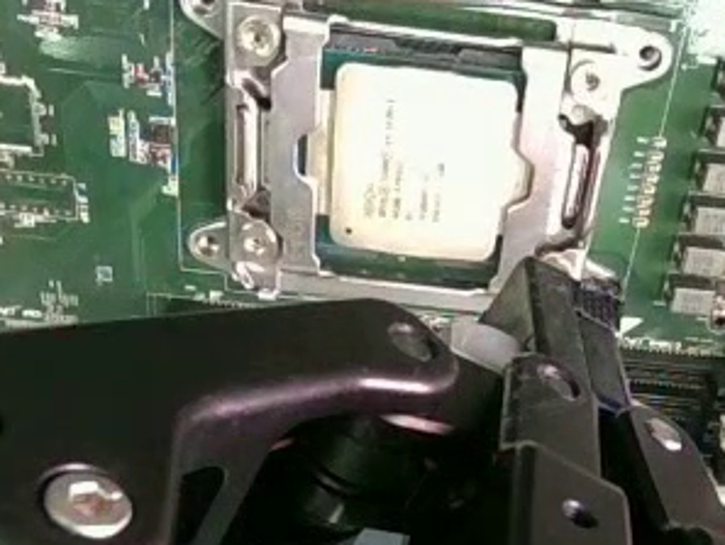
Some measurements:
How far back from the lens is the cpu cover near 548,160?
8.2 inches
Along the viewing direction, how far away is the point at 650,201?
8.6 inches
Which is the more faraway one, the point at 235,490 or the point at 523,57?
the point at 523,57
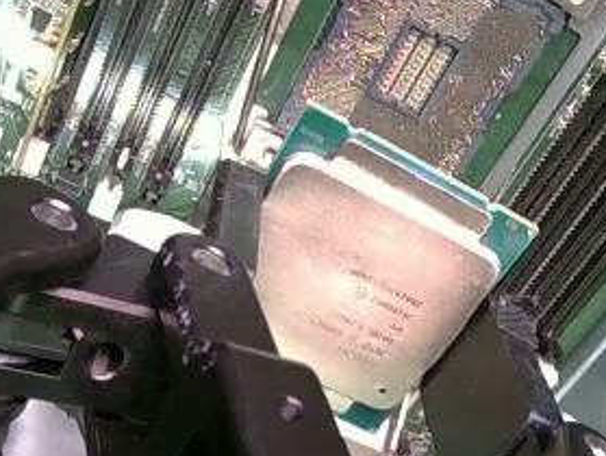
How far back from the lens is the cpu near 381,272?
5.8 inches
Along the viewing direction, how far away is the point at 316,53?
8.6 inches
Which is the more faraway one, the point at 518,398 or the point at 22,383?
the point at 518,398
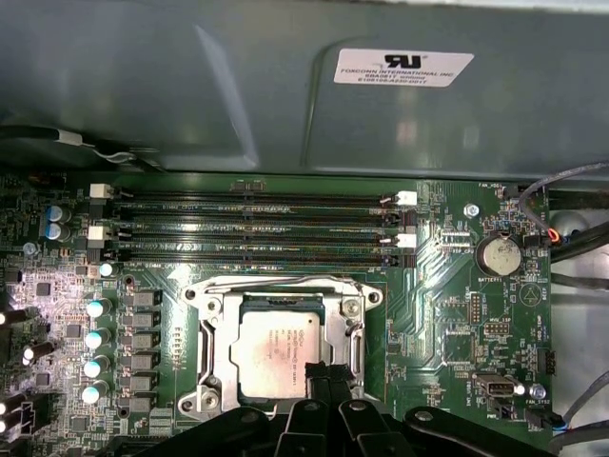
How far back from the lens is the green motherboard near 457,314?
7.7 inches
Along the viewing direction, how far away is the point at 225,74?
3.8 inches
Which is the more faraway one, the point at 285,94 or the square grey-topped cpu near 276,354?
the square grey-topped cpu near 276,354
